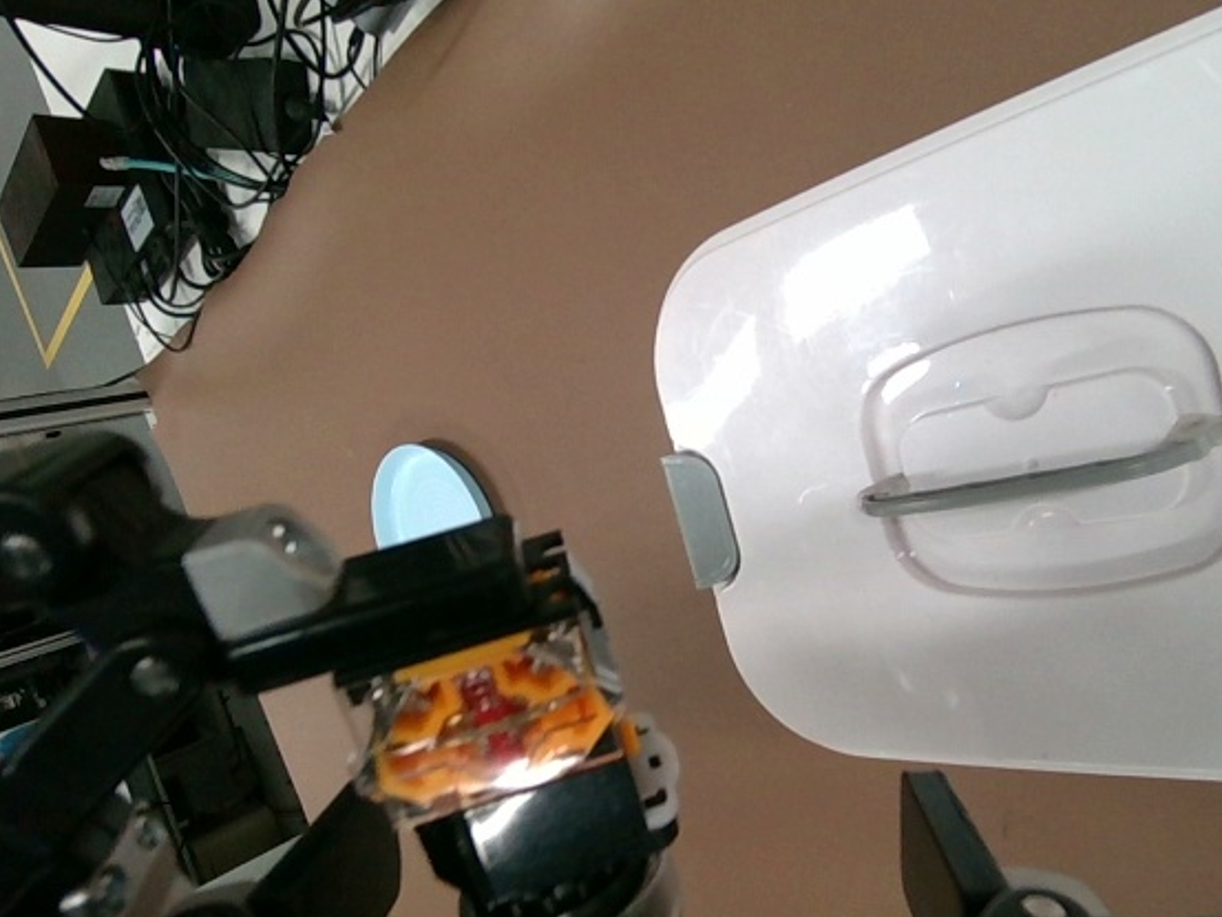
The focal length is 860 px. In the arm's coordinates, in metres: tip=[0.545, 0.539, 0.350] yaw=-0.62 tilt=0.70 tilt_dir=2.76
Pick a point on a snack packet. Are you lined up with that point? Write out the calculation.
Snack packet: pixel (485, 717)
Going straight down, the gripper lands at: (1012, 526)
Offset right in the image: about -0.073 m
Offset up in the image: about -0.019 m
Image right, in the arm's axes = (cos(yaw), sin(yaw)) = (cos(-0.62), sin(-0.62)) = (0.814, -0.581)
Image up, in the arm's axes = (-sin(yaw), cos(yaw)) = (0.581, 0.814)
Move = offset right * image right + offset up * image up = -0.073 * (0.814, -0.581) + (-0.019) * (0.581, 0.814) = (-0.070, 0.027) m
Target = tip + move = (0.545, 0.539) + (-0.070, 0.027) = (0.475, 0.566) m
Distance to move = sqrt((-0.070)^2 + 0.027^2) = 0.075 m
Lined up (within 0.02 m)? 0.075 >= 0.02, so no
